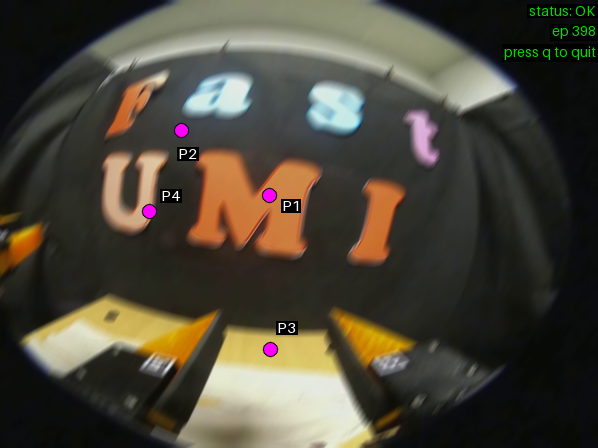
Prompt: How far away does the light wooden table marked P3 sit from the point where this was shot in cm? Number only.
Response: 54.6

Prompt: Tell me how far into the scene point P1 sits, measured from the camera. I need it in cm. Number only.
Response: 56.2

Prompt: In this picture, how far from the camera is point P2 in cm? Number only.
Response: 48.8

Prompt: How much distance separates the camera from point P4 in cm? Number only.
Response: 49.3

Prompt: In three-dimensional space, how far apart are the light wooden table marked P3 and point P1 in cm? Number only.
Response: 57.7

